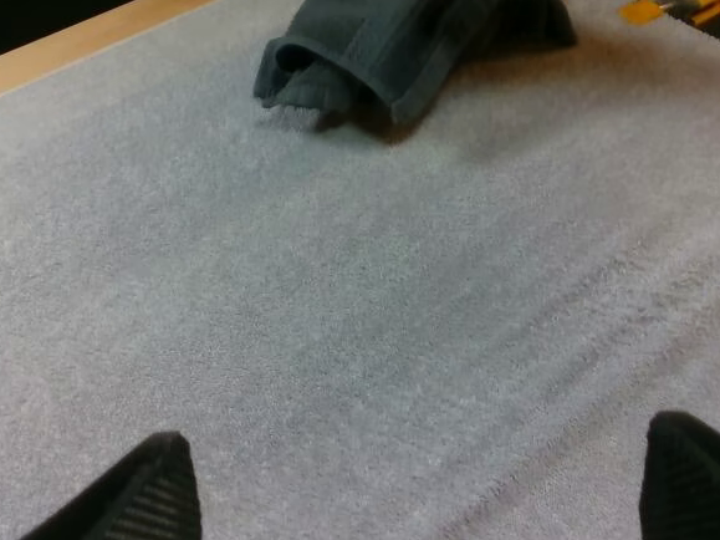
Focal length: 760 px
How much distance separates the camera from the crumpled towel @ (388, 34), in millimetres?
roughly 544 mm
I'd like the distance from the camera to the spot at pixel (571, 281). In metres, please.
roughly 0.48 m
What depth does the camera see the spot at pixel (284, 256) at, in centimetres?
roughly 50 cm
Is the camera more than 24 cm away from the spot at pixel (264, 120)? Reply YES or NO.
YES
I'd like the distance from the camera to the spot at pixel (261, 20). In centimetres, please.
roughly 67 cm
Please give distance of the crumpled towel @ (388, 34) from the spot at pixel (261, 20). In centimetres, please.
roughly 17 cm
